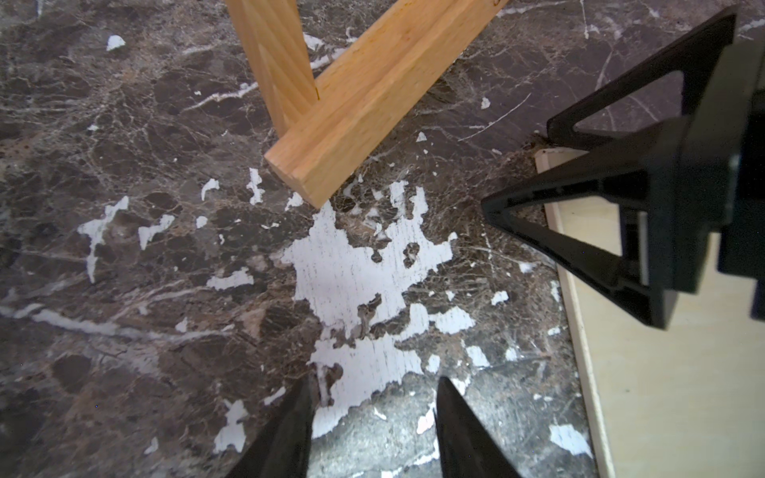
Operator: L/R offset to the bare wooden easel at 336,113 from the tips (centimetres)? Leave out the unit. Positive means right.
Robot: -1.6
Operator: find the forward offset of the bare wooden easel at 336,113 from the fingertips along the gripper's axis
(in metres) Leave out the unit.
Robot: 0.058
